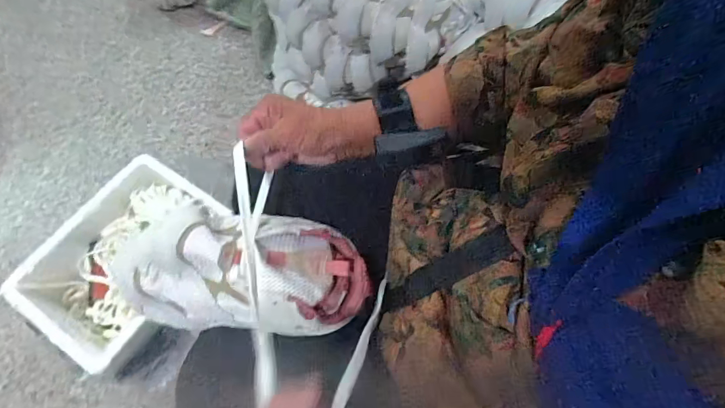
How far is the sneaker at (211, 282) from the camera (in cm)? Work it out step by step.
Edges: (111, 259), (336, 271)
Physical size across the view ≈ 23.5 cm
Size in pixels = sqrt((336 - 111)^2 + (271 - 259)^2) = 225 px
Focal length ≈ 410 px
Distance = focal length * physical size / size in pixels = 410 * 23.5 / 225 = 42.8 cm
